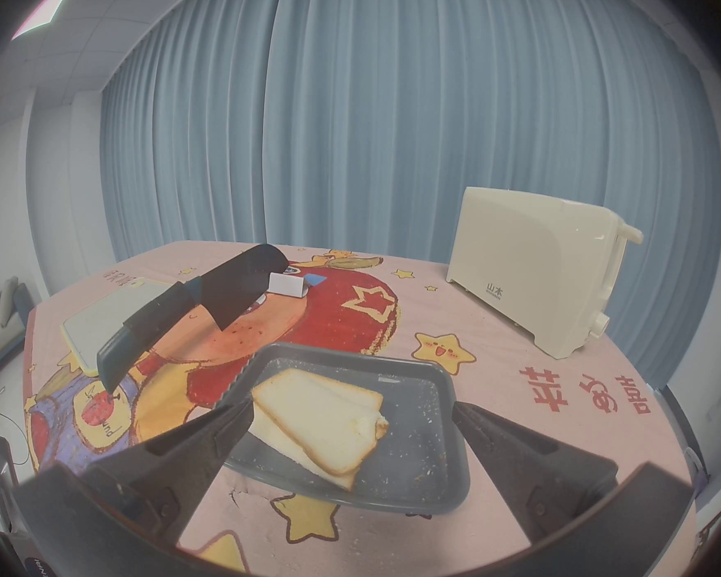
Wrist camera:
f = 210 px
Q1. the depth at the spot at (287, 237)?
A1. The depth is 106 centimetres.

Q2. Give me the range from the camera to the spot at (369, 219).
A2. 91 centimetres from the camera.

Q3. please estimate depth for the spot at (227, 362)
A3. Approximately 16 centimetres.

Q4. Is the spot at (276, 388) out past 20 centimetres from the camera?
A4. no

